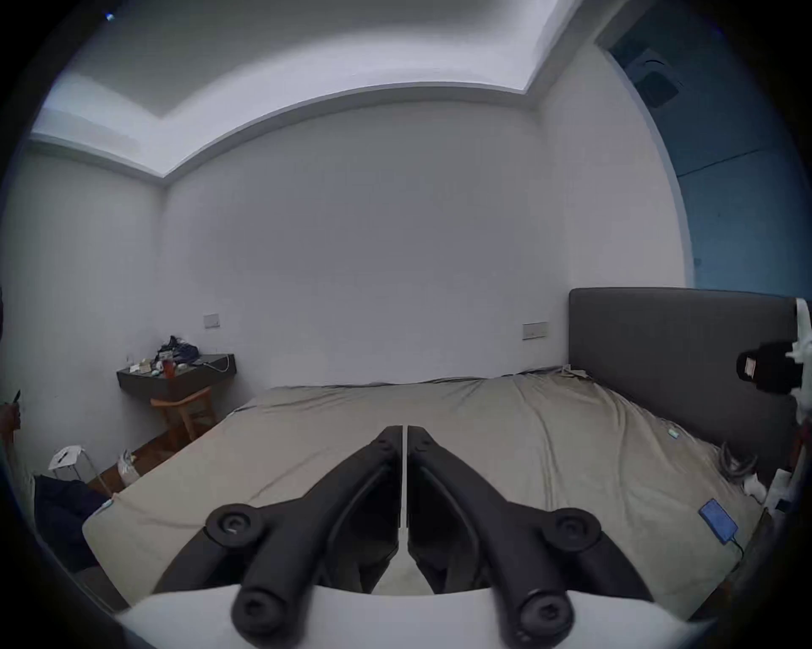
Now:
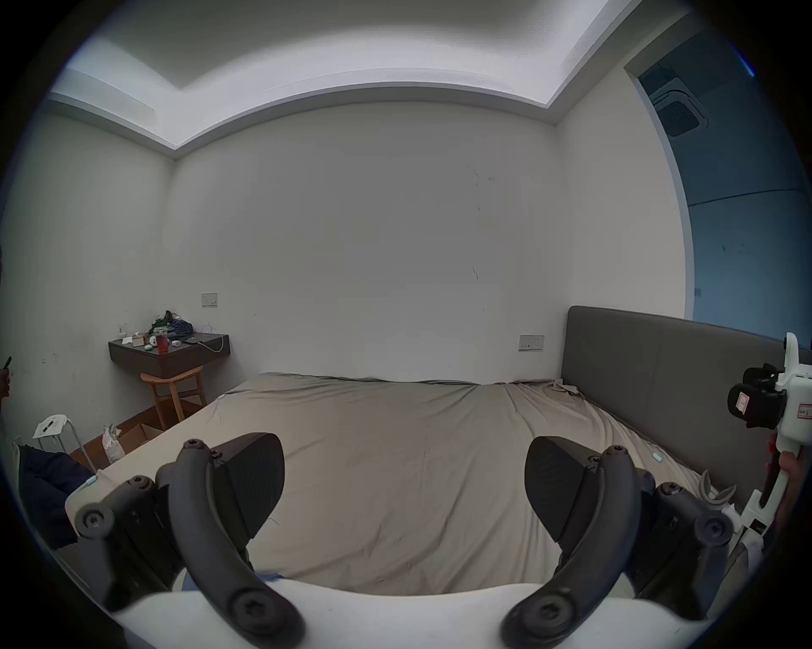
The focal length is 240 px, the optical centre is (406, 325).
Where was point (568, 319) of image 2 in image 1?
[570, 303]
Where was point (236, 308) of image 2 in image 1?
[238, 327]
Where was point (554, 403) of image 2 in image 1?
[564, 389]
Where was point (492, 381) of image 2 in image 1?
[499, 374]
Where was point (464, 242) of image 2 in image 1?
[455, 238]
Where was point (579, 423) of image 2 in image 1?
[590, 407]
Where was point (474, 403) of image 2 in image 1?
[482, 398]
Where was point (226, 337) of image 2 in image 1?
[231, 356]
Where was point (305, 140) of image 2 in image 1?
[288, 155]
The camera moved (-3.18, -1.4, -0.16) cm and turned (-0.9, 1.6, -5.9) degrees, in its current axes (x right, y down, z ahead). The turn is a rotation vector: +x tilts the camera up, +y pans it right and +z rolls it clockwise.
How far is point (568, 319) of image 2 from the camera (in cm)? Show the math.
Same point in image 1: (570, 303)
Lens distortion: too large to triangulate
Depth by eye ≈ 129.1 cm
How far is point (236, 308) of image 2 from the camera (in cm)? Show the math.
Same point in image 1: (238, 327)
Lens distortion: too large to triangulate
Depth by eye ≈ 135.2 cm
